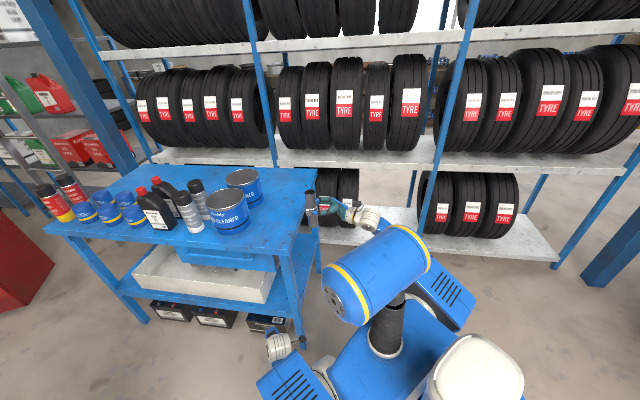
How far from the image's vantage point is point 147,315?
1.77 meters

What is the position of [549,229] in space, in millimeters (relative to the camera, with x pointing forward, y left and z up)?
(2302, -2137, -275)

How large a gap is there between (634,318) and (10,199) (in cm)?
575.8

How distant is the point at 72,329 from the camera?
69.96 inches

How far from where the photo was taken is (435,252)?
84.98 inches

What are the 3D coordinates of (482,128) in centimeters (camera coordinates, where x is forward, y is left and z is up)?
(147.2, -96.8, 42.6)

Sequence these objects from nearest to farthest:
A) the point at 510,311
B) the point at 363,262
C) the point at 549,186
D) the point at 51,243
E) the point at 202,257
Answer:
the point at 363,262, the point at 202,257, the point at 510,311, the point at 51,243, the point at 549,186

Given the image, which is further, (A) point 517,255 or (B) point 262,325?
(A) point 517,255

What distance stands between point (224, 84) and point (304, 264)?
4.282 feet

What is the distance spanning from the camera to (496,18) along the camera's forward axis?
4.103 ft

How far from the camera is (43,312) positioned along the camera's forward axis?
190.3 centimetres

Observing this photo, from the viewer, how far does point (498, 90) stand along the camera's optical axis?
135.8 cm

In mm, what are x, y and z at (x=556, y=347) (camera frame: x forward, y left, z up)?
(1503, -1437, -896)

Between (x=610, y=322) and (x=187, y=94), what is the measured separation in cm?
317.1

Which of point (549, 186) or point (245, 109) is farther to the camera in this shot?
point (549, 186)

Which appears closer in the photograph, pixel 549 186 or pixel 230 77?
pixel 230 77

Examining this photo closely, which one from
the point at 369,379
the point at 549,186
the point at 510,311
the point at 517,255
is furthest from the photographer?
the point at 549,186

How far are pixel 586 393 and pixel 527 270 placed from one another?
0.83 meters

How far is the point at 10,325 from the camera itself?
6.006ft

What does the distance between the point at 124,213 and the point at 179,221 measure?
8.76 inches

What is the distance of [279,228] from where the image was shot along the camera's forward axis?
3.624 ft

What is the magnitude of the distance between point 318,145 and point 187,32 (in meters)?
1.04

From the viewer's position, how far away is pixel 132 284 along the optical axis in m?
1.55
